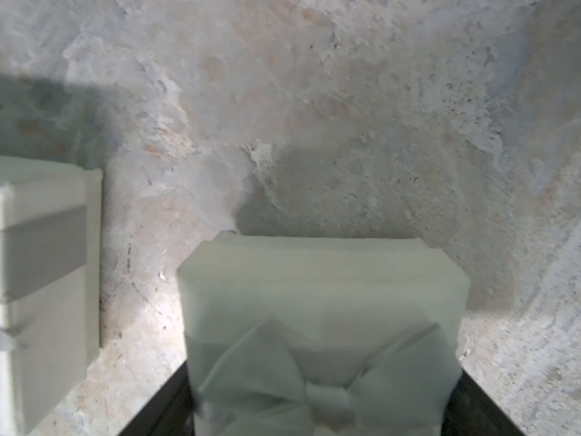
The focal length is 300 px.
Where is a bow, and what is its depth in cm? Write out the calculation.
Pixel: (424, 370)
Endpoints: (200, 395), (449, 395)
Size in pixels = 449 - 200 = 249 px
Real size ≈ 5.9 cm
Distance from the camera = focal length * real size / size in pixels = 300 * 5.9 / 249 = 7.1 cm
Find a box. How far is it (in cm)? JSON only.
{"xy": [20, 208], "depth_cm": 8.7}
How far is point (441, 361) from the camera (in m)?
0.071
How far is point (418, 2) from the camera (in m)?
0.104
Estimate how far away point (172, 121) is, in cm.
11.2
